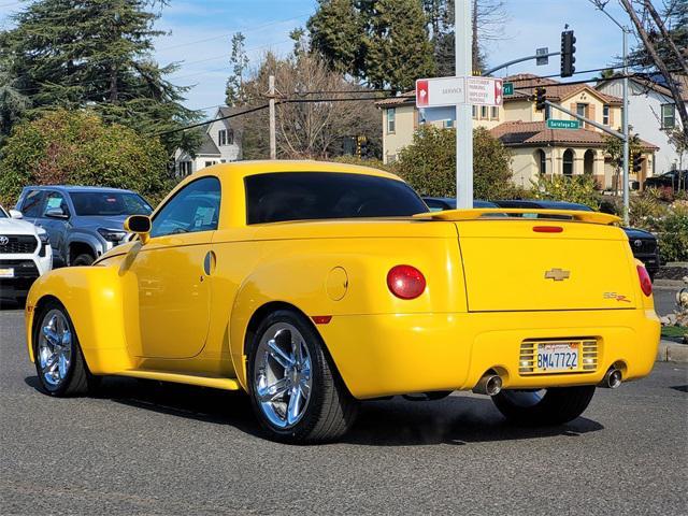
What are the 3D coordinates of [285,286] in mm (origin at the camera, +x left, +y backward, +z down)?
(319, -6211, 155)

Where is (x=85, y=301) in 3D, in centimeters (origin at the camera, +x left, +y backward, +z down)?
(178, -787, 30)

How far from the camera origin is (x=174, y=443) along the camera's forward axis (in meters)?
6.37

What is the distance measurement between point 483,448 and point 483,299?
2.98 ft

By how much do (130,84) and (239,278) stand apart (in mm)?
58983

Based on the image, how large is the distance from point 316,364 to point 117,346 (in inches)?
90.0

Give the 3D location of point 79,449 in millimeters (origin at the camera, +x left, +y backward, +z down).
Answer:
(1443, -6207, 1045)

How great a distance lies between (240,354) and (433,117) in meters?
7.95

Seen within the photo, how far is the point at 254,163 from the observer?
7.55m

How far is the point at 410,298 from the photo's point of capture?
5.77 meters

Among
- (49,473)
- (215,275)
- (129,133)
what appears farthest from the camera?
(129,133)

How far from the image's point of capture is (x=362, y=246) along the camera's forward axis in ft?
19.7

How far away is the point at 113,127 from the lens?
41.1 metres

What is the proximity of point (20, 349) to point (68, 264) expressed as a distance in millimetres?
7701

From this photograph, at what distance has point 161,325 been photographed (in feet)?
24.3

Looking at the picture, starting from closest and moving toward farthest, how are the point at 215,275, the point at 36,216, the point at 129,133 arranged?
the point at 215,275
the point at 36,216
the point at 129,133

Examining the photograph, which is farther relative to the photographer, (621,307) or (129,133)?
(129,133)

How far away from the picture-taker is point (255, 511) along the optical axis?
483 centimetres

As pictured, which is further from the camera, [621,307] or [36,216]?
[36,216]

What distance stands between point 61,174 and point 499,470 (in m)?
31.6

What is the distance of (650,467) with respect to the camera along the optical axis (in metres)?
5.79

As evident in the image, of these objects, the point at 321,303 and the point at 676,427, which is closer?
the point at 321,303

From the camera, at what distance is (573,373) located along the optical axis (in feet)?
20.2
